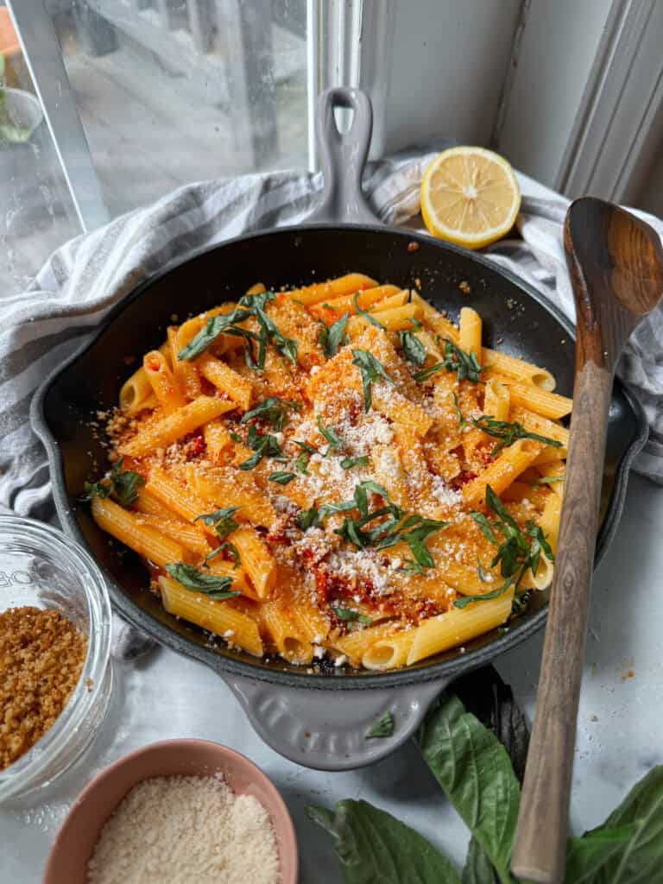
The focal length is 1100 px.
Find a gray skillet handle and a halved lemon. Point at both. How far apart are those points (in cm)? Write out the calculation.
Gray skillet handle: at (331, 720), depth ≈ 42.5 cm
Halved lemon: at (470, 196), depth ≈ 59.7 cm
Offset across the image ≈ 25.3 cm
Depth offset = 59.7 − 42.5 = 17.2 cm
Straight-line distance = √(offset across the image² + depth offset²) = √(25.3² + 17.2²) = 30.6 cm
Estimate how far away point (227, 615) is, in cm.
45.8
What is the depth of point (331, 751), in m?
0.420
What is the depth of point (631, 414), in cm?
49.5
